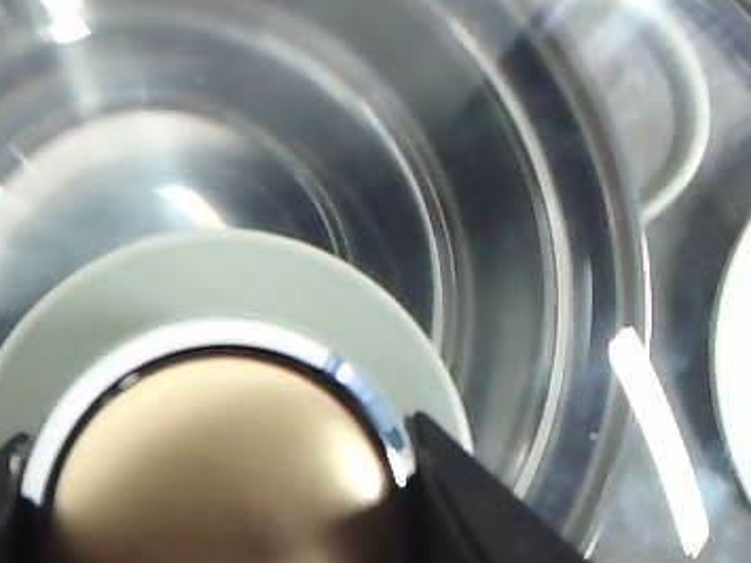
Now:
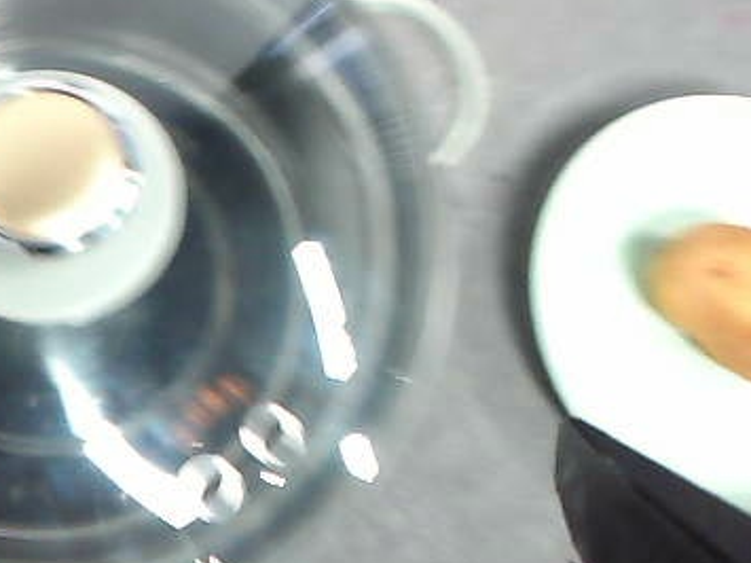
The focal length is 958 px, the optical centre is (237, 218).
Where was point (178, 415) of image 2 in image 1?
hidden
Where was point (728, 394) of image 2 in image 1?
out of view
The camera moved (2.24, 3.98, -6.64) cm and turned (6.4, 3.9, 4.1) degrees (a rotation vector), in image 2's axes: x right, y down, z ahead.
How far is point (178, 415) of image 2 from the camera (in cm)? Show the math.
Match in image 1: hidden, so can't triangulate
Depth ≈ 37.3 cm
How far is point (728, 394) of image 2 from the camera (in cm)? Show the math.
Match in image 1: out of view, so can't triangulate
Depth ≈ 45.2 cm
